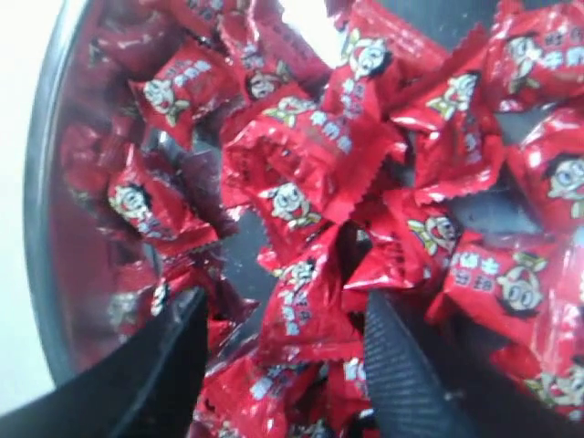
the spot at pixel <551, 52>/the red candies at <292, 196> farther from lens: The red candies at <292, 196>
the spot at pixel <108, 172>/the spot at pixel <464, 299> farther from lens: The spot at pixel <108, 172>
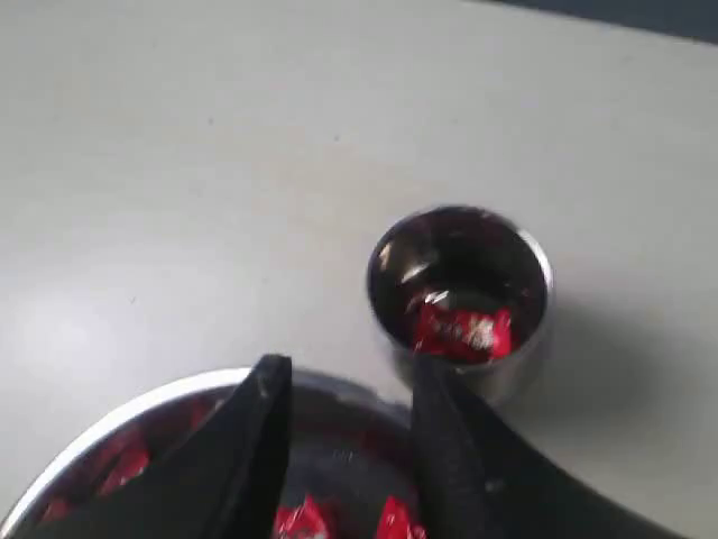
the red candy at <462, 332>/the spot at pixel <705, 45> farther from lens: The spot at pixel <705, 45>
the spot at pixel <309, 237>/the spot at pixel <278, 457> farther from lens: The spot at pixel <309, 237>
